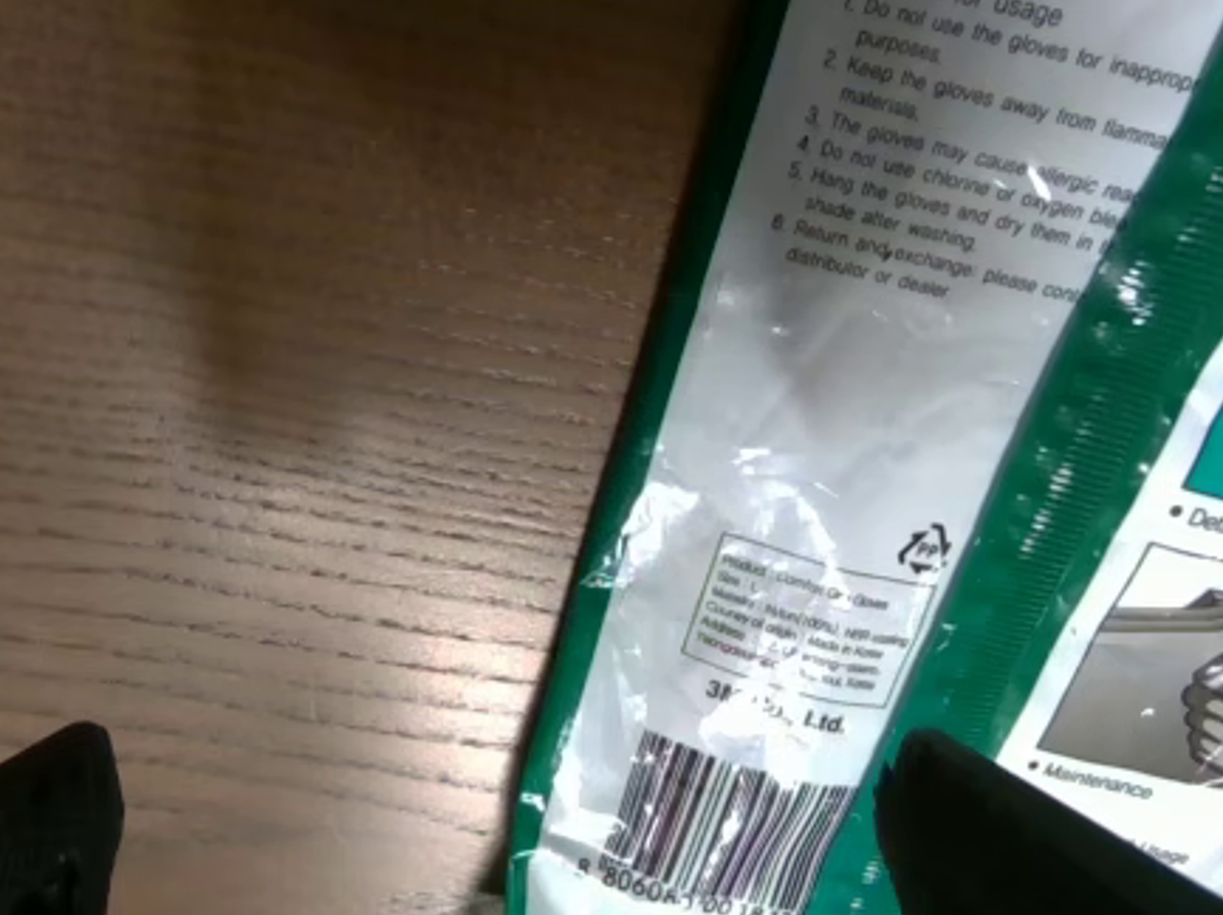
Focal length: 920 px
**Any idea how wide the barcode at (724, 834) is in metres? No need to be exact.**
The physical width of the barcode at (724, 834) comes out to 0.03 meters.

